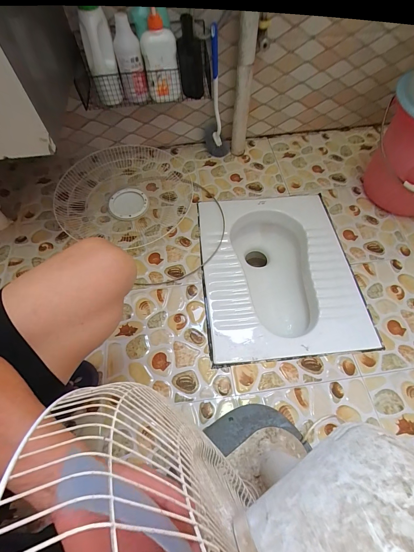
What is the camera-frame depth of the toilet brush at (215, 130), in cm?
88.1
